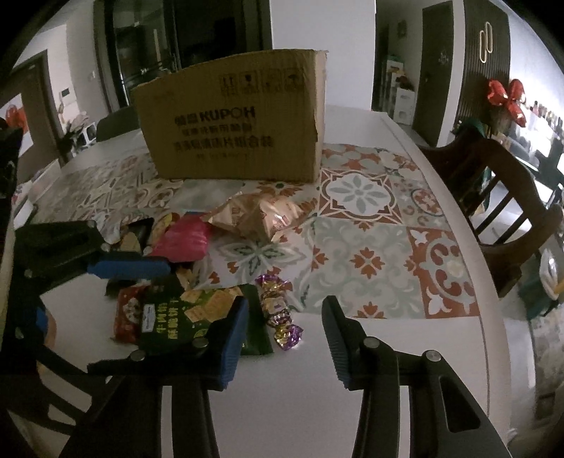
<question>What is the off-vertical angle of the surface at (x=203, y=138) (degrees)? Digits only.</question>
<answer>3</answer>
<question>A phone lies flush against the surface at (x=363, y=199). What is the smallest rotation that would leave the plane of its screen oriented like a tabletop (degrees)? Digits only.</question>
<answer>0</answer>
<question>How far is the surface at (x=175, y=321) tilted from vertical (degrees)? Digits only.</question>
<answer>78</answer>
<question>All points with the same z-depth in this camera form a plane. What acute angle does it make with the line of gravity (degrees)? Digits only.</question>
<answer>45</answer>
